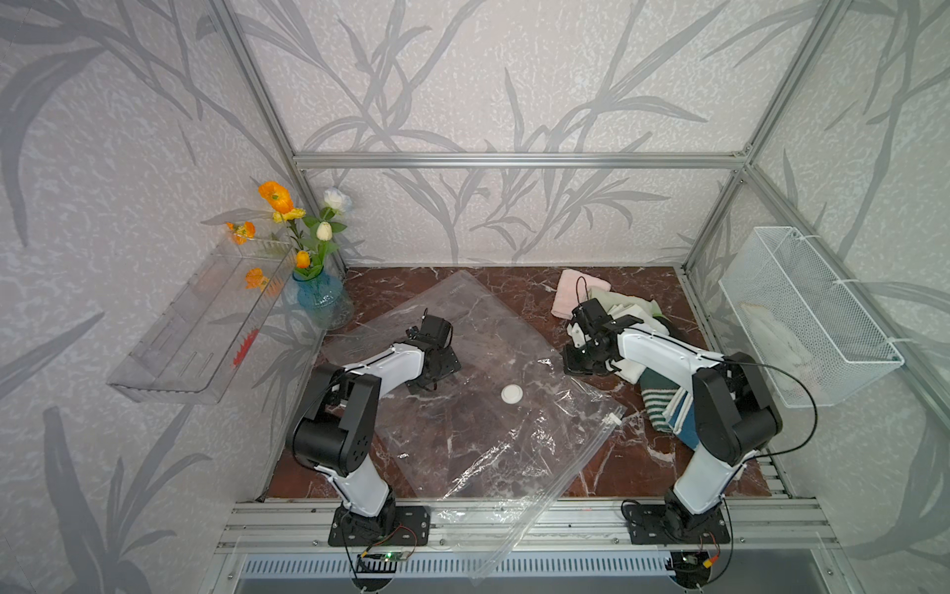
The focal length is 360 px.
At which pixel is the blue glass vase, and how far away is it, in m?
(322, 298), 0.988 m
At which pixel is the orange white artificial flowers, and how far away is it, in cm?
(314, 233), 91.1 cm
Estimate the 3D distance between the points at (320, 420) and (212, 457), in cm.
43.5
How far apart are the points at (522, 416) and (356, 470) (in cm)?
46.0
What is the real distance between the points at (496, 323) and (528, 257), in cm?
29.1
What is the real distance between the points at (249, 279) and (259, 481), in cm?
47.8
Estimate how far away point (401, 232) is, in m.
1.174
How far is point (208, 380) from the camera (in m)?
0.559
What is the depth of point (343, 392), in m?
0.526
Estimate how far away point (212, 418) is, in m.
0.724
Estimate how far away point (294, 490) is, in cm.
80.1
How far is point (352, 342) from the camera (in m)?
1.084
